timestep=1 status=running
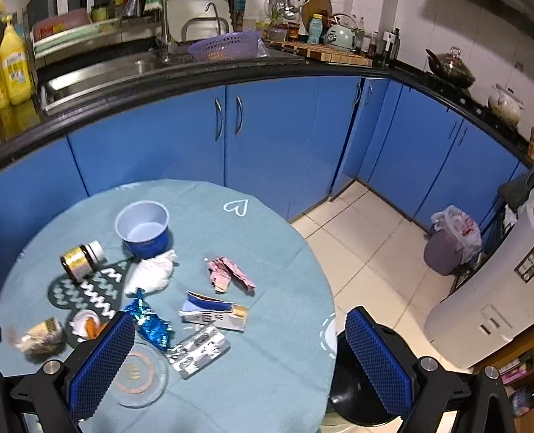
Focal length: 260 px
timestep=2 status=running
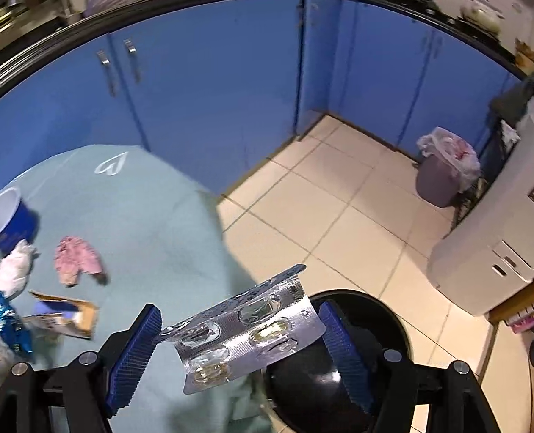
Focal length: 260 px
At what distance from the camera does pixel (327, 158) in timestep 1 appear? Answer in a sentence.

The distance between the lens and pixel (327, 158) in timestep 1 is 46.1 inches.

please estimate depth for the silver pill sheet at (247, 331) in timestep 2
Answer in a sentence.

The silver pill sheet at (247, 331) in timestep 2 appears at a camera distance of 4.4 inches.

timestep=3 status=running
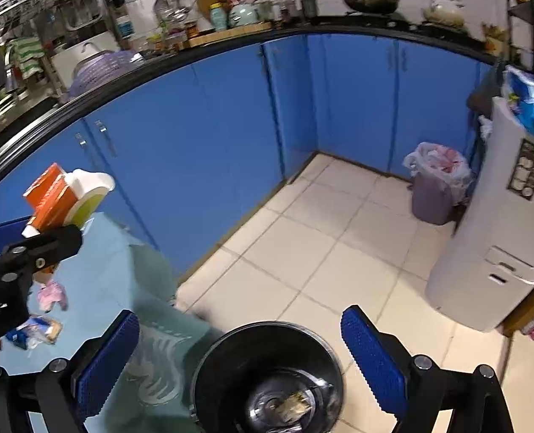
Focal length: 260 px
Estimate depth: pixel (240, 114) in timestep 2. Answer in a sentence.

The distance from the camera to pixel (240, 114) in timestep 2 is 33.2 inches.

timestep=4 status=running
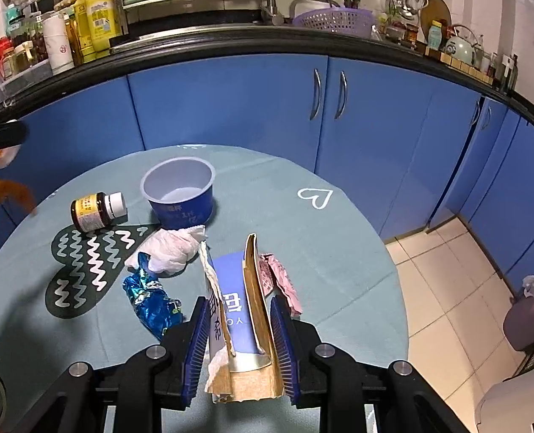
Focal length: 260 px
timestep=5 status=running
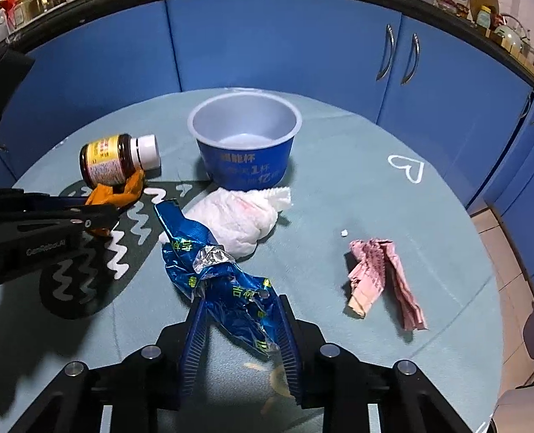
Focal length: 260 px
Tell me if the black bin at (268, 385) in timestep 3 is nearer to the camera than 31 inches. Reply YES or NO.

YES.

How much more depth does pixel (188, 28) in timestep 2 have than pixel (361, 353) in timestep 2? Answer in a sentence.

From the viewpoint, pixel (188, 28) in timestep 2 is farther than pixel (361, 353) in timestep 2 by approximately 16.2 inches.

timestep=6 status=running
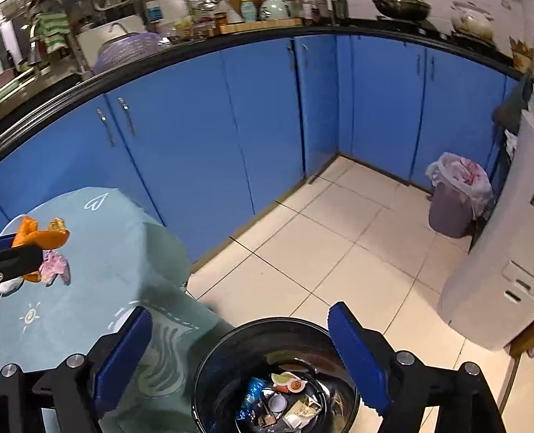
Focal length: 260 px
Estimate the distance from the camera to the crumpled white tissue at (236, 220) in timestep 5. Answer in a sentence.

The image puts the crumpled white tissue at (236, 220) in timestep 5 at a depth of 6.3 inches.

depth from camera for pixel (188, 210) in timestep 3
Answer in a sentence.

The depth at pixel (188, 210) in timestep 3 is 35.2 inches.

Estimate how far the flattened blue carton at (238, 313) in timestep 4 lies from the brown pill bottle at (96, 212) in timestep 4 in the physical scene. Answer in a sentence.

The actual distance between the brown pill bottle at (96, 212) in timestep 4 and the flattened blue carton at (238, 313) in timestep 4 is close to 9.4 inches.

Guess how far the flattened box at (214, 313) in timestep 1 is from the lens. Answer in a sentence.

The flattened box at (214, 313) in timestep 1 sits 11.7 inches from the camera.

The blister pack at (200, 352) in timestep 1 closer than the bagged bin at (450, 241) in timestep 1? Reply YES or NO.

YES.

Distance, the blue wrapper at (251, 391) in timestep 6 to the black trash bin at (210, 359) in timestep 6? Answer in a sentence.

The direct distance between the blue wrapper at (251, 391) in timestep 6 and the black trash bin at (210, 359) in timestep 6 works out to 7.9 inches.

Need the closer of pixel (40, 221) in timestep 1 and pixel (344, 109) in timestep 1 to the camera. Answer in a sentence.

Out of pixel (40, 221) in timestep 1 and pixel (344, 109) in timestep 1, closest to the camera is pixel (40, 221) in timestep 1.

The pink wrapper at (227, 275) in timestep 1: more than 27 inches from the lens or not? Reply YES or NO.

NO.

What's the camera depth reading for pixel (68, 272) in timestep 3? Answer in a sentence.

The range from the camera to pixel (68, 272) in timestep 3 is 12.3 inches.

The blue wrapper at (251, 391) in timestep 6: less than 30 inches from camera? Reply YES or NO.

YES.

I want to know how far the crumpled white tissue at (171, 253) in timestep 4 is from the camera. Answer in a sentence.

Measured from the camera, the crumpled white tissue at (171, 253) in timestep 4 is 9.3 inches away.

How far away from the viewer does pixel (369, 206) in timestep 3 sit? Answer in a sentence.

The estimated depth of pixel (369, 206) in timestep 3 from the camera is 46.4 inches.

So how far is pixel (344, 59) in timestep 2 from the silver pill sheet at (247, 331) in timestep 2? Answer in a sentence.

The actual distance between pixel (344, 59) in timestep 2 and the silver pill sheet at (247, 331) in timestep 2 is close to 54.8 inches.

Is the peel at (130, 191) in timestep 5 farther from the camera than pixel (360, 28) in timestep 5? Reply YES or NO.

NO.

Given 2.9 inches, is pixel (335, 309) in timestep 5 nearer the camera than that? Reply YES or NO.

NO.

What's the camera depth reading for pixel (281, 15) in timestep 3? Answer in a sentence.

The depth of pixel (281, 15) in timestep 3 is 47.7 inches.

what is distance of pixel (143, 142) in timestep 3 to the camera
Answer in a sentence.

The depth of pixel (143, 142) in timestep 3 is 26.1 inches.

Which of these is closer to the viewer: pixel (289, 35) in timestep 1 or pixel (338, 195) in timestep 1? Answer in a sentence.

Of pixel (289, 35) in timestep 1 and pixel (338, 195) in timestep 1, the camera is closer to pixel (289, 35) in timestep 1.

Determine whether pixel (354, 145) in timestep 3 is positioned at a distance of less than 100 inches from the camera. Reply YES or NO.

YES.

